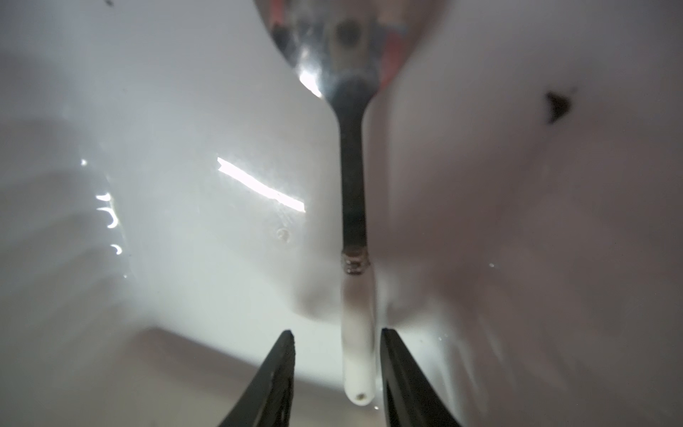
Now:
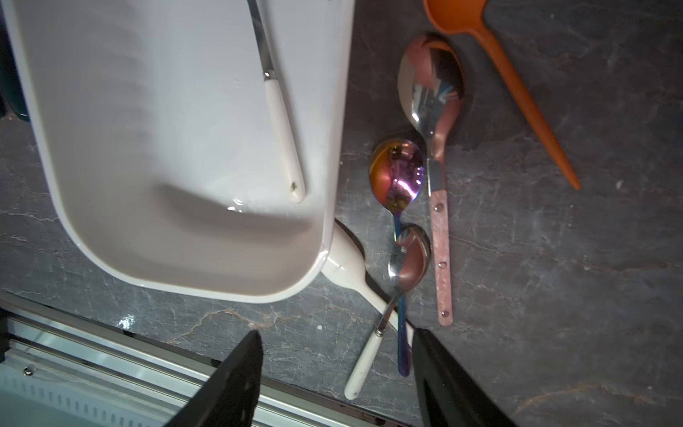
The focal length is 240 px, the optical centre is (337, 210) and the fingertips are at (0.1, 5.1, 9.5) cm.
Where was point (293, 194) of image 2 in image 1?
[359, 402]
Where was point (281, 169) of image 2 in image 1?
[345, 371]
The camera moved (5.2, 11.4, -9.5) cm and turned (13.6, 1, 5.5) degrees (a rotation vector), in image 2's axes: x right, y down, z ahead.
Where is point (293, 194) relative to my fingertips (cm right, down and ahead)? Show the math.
In image 1: (359, 402)
Lens distortion: small
Without the rotation = (359, 402) rotated by (-13.6, -1, -5.5) degrees = (387, 515)
Disparity in y = 515 − 194 = 321 px
Pixels from centre = 515 − 210 = 305 px
Depth = (focal length × move down − pixels from centre × move ahead) ÷ disparity = (240 × 11.4 − 305 × (-9.5)) ÷ 321 = (2736 − (-2897.5)) ÷ 321 = 5633.5 ÷ 321 = 17.5 cm
Right of the camera = (x − centre x) × depth ÷ focal length = (293 − 337) × 17.5 ÷ 240 = -3.2 cm
Down from the camera = (y − centre y) × depth ÷ focal length = (194 − 210) × 17.5 ÷ 240 = -1.2 cm
Offset = (right, down, depth) − fingertips = (-3.2, -1.2, 17.5) − (0.1, 5.1, 9.5) = (-3.3, -6.3, 8.0) cm
If I closed now, would that point be between the fingertips? no
